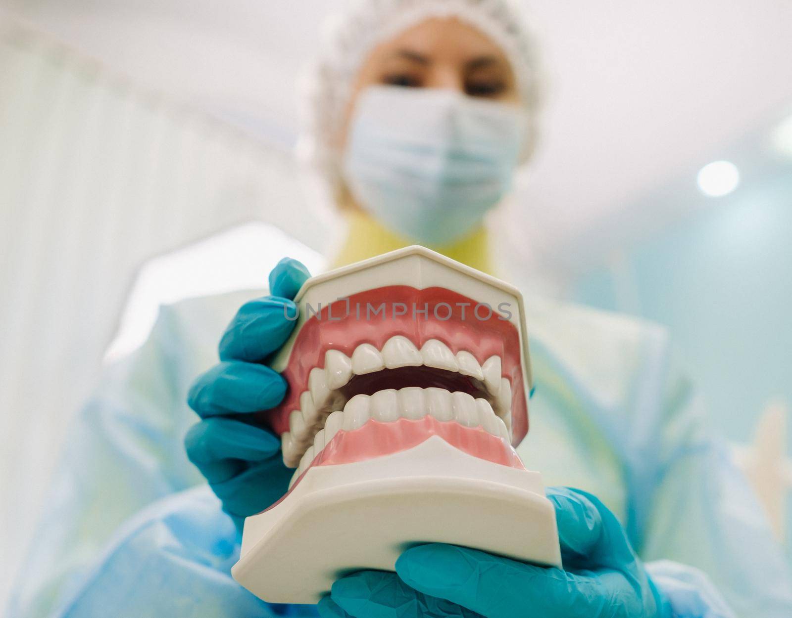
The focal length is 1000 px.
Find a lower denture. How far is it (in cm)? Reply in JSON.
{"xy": [410, 438], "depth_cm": 30.0}
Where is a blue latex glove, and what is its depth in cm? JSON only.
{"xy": [241, 396], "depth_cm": 35.5}
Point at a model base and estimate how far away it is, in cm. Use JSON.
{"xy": [393, 519], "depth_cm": 29.7}
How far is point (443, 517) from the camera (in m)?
0.298
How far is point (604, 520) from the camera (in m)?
0.372
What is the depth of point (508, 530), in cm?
30.5
